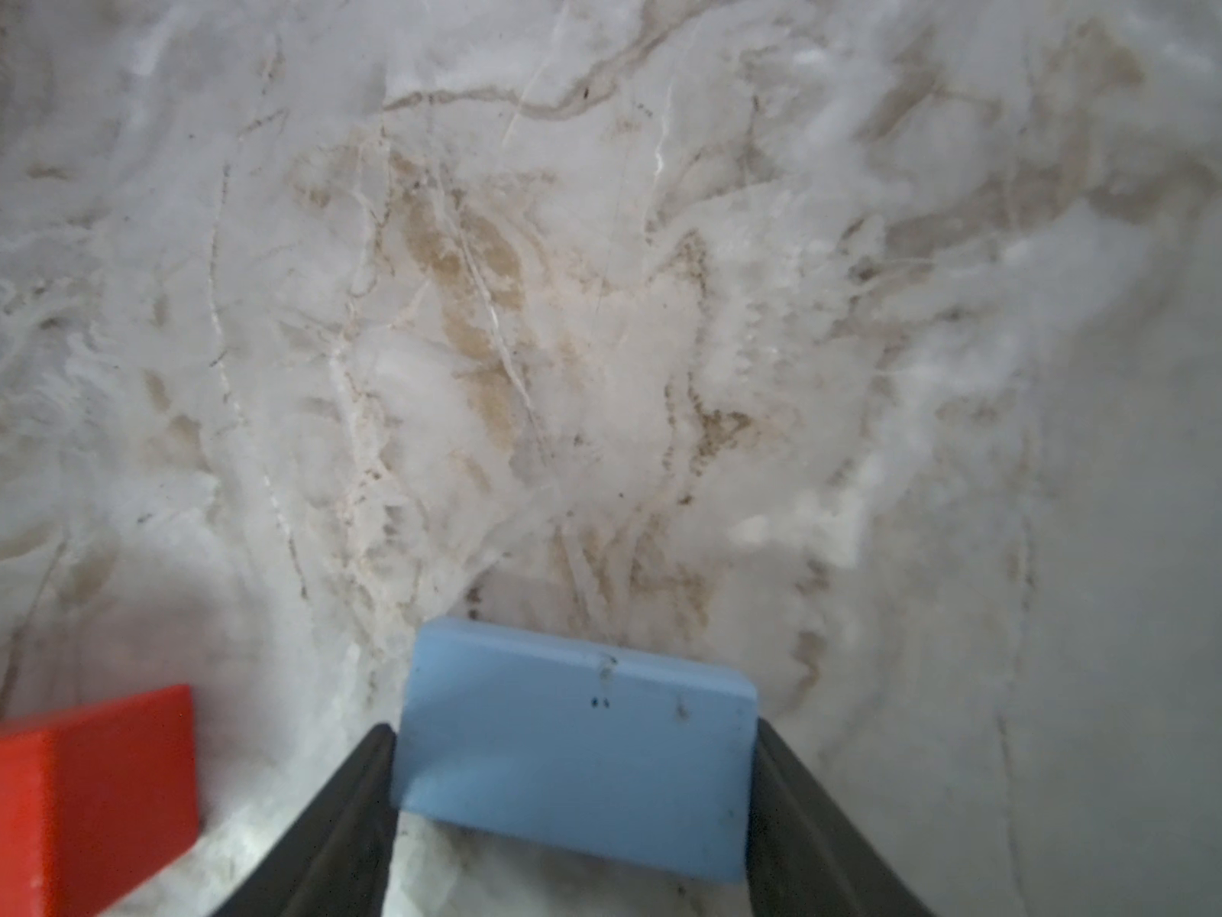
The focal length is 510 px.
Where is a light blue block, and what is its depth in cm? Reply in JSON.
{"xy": [582, 746], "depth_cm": 8.6}
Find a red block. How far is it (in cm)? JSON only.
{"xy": [27, 816], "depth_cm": 7.8}
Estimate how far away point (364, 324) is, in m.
0.119
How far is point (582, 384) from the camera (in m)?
0.113
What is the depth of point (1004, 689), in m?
0.098
